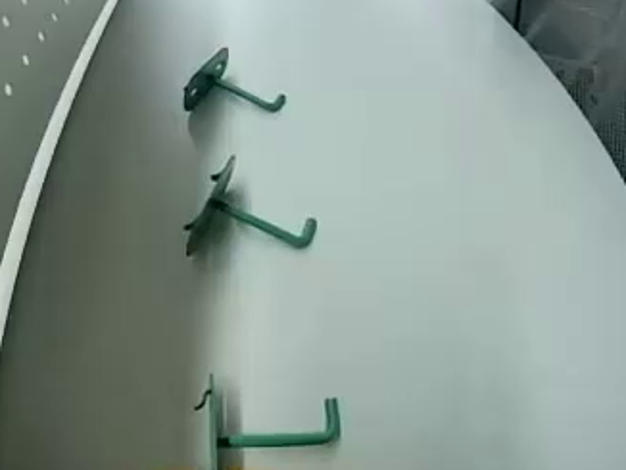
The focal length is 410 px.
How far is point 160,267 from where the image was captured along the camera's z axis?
14.9cm

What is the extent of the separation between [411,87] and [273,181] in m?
0.113

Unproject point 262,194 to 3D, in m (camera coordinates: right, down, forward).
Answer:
(-0.021, -0.017, 0.172)

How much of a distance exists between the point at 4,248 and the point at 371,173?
16.6 centimetres

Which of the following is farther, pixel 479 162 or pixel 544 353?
pixel 479 162

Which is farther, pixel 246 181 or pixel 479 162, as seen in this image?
pixel 479 162

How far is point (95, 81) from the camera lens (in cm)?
21.5

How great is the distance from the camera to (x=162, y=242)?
15.5cm

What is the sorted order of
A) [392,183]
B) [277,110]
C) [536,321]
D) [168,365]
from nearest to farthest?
[168,365] → [536,321] → [392,183] → [277,110]

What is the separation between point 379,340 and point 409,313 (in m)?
0.017

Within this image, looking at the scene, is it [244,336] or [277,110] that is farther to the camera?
[277,110]

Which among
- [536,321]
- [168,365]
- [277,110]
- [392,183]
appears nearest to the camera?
[168,365]

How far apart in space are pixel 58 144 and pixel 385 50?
208 millimetres

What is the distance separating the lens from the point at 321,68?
0.229 meters

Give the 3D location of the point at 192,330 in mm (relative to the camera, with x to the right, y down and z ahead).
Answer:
(-42, 34, 136)

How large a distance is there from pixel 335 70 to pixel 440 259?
0.427 feet

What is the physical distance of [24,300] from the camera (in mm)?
134

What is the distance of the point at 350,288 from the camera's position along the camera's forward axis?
0.152m

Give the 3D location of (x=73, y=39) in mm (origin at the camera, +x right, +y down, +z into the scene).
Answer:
(-144, -134, 209)

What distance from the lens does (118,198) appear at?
166 millimetres

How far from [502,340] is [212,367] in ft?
0.370

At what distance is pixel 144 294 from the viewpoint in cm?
14.2

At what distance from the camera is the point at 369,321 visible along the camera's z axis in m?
0.145
